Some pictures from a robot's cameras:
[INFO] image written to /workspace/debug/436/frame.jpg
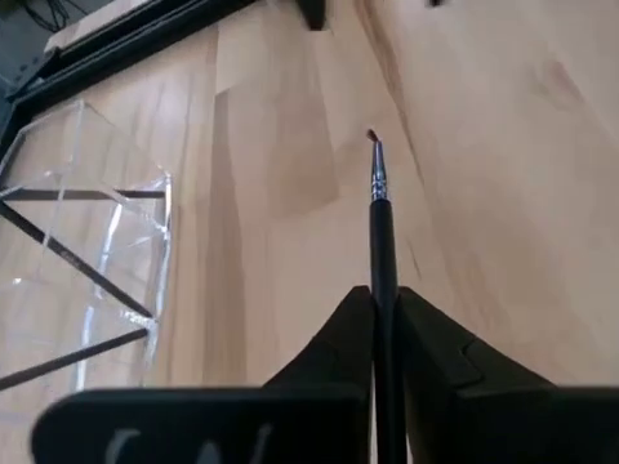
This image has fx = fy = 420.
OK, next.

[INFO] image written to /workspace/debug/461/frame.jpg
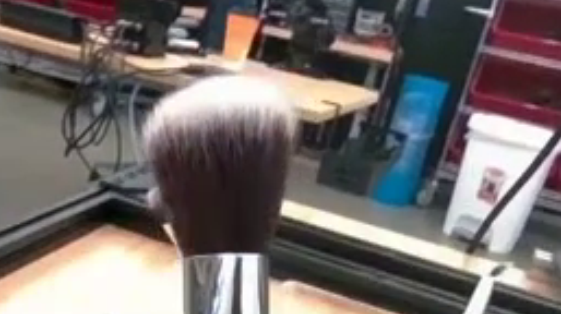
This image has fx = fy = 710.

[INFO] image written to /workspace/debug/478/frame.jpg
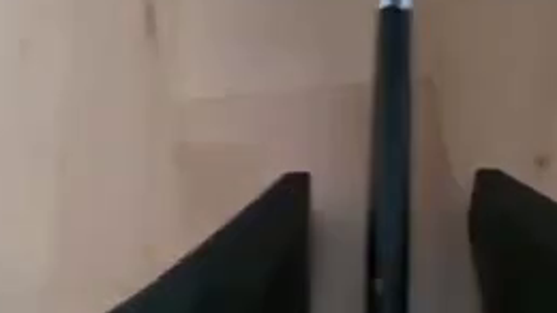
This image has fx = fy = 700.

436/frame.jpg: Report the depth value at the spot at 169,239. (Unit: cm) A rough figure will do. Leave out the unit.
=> 29
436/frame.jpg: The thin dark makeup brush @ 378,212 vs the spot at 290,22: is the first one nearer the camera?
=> yes
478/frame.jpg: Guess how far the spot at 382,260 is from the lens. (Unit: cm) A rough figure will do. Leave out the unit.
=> 9
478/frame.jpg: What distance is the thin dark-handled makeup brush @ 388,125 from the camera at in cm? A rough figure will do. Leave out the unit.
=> 10
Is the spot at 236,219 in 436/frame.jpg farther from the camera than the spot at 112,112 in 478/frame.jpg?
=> yes
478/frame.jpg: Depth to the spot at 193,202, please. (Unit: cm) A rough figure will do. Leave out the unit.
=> 11
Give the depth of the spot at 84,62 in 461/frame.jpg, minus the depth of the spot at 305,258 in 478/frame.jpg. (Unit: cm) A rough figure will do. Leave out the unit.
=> 163
